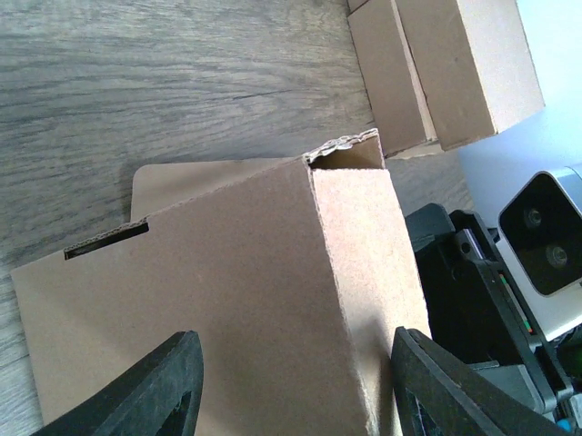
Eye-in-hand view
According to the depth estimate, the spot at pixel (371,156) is 123 millimetres from the camera.
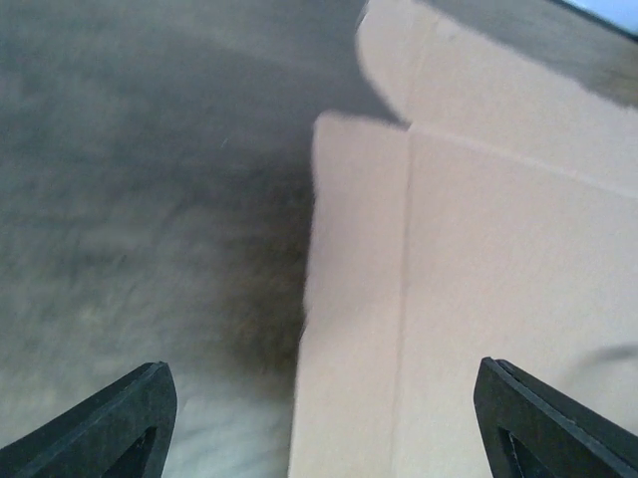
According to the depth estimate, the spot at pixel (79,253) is 178 millimetres from the camera.
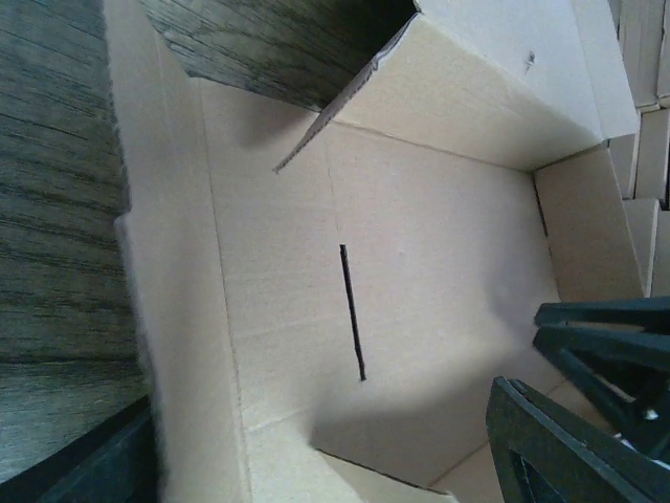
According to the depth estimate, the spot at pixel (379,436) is 208 millimetres from the camera.
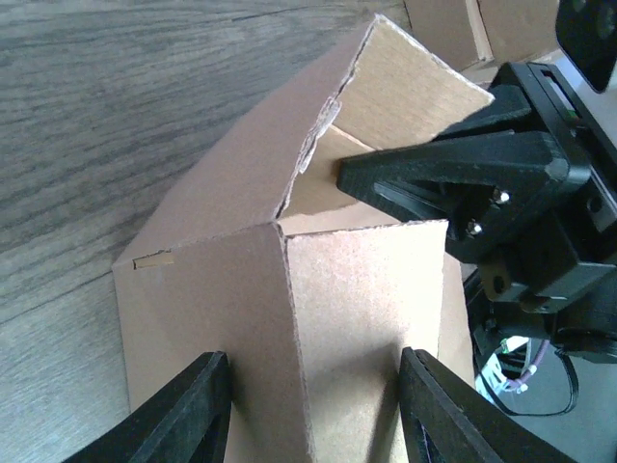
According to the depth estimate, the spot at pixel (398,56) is 104 millimetres from the camera.
